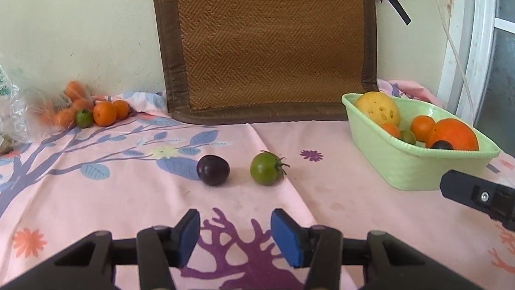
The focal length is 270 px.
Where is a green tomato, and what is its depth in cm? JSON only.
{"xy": [268, 170], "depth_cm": 22.2}
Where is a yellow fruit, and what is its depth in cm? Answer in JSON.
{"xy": [376, 105], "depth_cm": 28.4}
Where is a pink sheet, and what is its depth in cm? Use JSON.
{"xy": [123, 178], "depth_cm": 23.6}
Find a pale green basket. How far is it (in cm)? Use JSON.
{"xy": [410, 167], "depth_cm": 20.3}
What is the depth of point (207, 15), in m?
0.377
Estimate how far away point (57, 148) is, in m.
0.284
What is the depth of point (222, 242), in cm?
17.4
